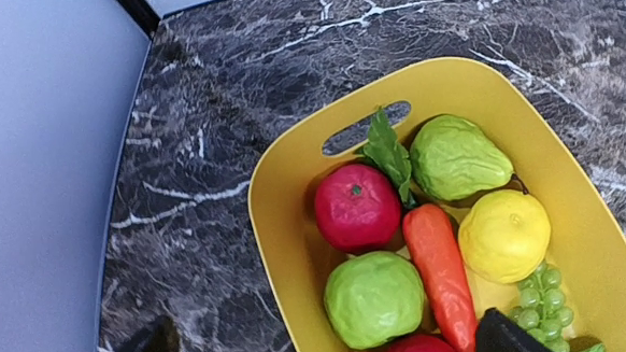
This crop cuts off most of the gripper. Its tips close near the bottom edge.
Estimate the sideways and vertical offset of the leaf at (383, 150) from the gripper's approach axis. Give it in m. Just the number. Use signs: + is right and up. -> [0.048, -0.040]
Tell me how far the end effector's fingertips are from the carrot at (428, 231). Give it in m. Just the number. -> 0.205
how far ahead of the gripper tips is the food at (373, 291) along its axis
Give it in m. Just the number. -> 0.115
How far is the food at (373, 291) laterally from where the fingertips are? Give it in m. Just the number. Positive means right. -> 0.034
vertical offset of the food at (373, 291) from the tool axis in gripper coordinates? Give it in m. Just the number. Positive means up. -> -0.106
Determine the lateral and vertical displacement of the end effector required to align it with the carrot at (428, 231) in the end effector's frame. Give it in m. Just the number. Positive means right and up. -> [0.083, -0.092]
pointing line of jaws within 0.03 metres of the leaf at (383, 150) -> no
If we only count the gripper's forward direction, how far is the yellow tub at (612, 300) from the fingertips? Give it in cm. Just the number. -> 6.7
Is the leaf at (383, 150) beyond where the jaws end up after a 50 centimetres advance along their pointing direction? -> no
